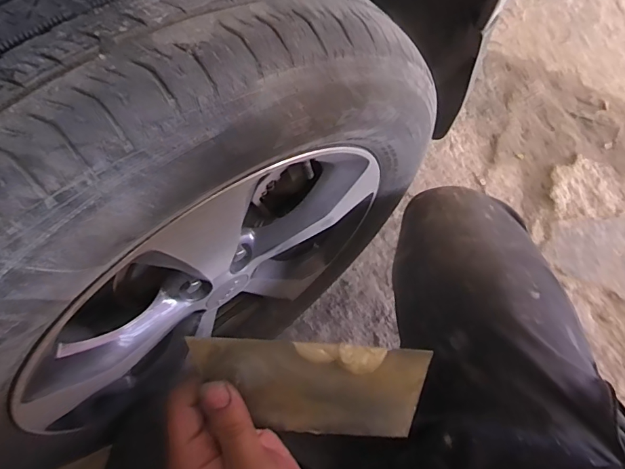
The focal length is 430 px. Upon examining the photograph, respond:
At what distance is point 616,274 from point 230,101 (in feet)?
3.30

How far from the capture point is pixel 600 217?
100.0 centimetres

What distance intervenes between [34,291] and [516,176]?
1.05m

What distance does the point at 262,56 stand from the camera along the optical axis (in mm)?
268

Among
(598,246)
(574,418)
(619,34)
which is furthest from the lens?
(619,34)

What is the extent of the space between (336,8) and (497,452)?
427 mm

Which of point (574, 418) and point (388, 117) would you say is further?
point (574, 418)

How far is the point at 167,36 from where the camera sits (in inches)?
9.85

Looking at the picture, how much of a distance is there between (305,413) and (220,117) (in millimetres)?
197

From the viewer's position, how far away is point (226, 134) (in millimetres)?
268

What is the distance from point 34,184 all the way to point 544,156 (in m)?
1.14

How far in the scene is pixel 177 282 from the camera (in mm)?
503

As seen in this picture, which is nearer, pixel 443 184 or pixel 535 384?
pixel 535 384

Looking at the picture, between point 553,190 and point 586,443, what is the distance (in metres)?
0.70

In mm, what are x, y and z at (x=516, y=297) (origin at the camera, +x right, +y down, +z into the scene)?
(249, 76, 525)

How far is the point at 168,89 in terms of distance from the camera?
9.53 inches

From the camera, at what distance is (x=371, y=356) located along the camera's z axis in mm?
259

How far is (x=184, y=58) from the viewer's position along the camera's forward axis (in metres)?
0.25

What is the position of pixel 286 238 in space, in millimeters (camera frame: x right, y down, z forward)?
(-33, 6, 544)

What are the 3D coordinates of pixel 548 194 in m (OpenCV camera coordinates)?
(0.565, -0.096, 1.033)

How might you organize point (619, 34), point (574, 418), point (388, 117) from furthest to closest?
point (619, 34), point (574, 418), point (388, 117)

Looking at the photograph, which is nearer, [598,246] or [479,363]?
[479,363]

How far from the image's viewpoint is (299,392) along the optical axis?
278mm
